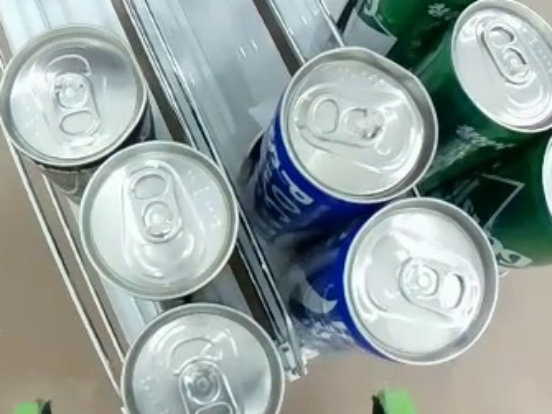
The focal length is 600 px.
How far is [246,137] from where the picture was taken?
32.1 cm

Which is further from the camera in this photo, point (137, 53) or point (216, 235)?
point (137, 53)

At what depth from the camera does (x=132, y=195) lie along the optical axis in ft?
0.619

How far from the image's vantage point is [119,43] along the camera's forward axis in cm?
19.8

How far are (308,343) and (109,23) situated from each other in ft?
0.682

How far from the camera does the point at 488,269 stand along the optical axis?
0.184m

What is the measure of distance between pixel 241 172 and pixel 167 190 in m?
0.120

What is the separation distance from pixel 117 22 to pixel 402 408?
0.884 feet

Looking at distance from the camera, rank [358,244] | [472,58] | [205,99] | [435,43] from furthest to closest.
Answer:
1. [205,99]
2. [435,43]
3. [472,58]
4. [358,244]

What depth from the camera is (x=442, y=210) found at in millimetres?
184

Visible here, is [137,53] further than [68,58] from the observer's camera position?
Yes

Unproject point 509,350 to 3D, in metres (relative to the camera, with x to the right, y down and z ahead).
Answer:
(0.141, 0.084, 0.330)

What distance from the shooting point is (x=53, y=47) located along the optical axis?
19.4 cm

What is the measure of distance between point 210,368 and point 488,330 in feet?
0.685

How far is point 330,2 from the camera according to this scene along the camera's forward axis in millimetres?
343

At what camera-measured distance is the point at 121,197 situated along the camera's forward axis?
0.189 meters

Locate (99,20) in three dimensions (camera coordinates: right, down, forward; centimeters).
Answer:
(-9.9, -10.8, 32.0)

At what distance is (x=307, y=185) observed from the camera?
18.4 cm

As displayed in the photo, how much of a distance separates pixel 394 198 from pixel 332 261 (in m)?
0.030

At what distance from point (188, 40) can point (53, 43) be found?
0.140m

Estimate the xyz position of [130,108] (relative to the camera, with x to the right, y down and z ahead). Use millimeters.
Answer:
(-49, -34, 196)

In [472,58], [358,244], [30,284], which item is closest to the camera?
[358,244]

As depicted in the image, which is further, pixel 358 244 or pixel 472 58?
pixel 472 58
